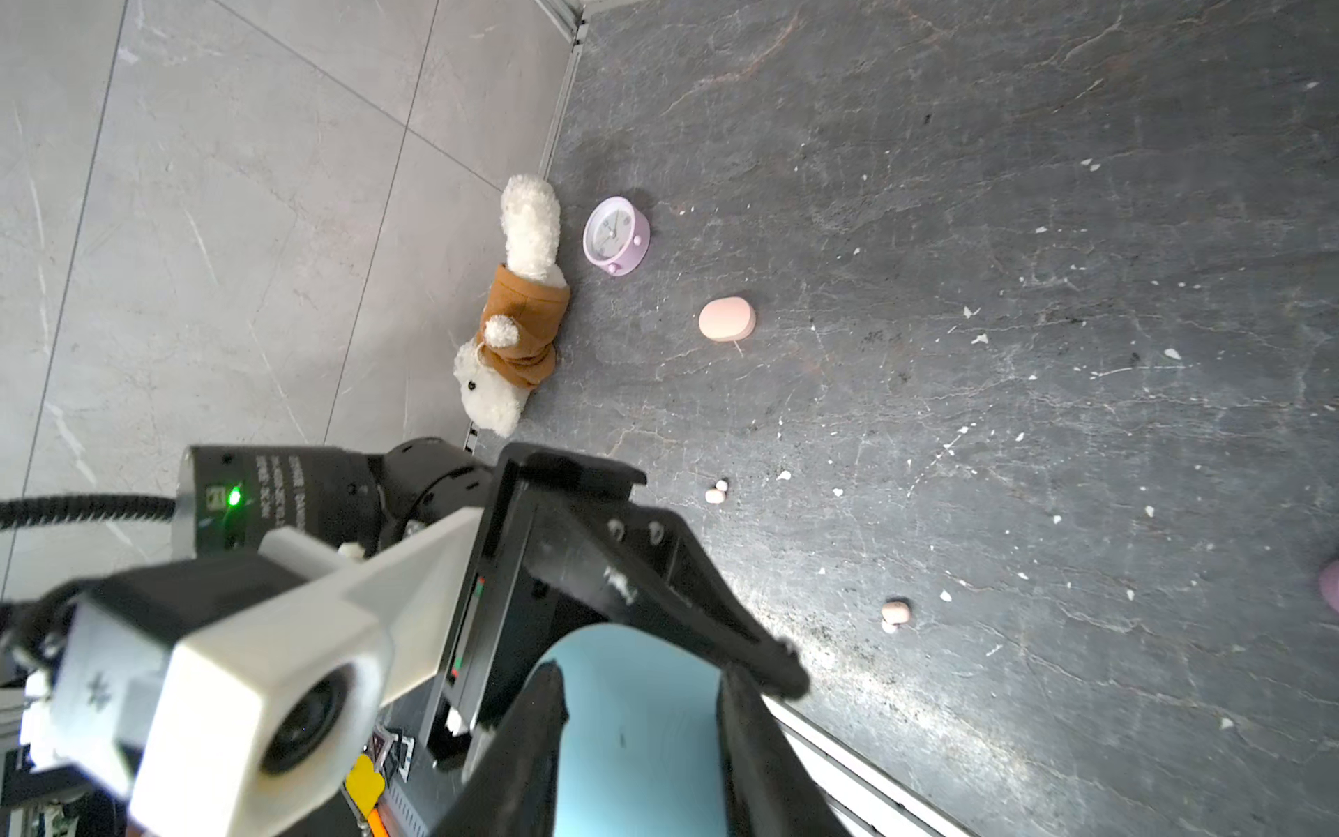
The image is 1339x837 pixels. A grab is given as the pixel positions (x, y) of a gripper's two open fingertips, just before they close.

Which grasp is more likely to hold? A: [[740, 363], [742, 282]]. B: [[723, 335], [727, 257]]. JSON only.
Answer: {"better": "A", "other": "finger_hits_object"}

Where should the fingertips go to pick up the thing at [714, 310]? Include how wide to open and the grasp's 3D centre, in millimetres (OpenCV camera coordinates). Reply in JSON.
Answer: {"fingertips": [[701, 336], [761, 298]], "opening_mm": 77, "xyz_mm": [98, -106, 519]}

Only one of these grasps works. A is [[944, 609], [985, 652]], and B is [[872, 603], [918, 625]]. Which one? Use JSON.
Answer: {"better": "B", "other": "misses"}

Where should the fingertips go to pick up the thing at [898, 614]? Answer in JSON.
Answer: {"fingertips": [[858, 589], [935, 638]]}

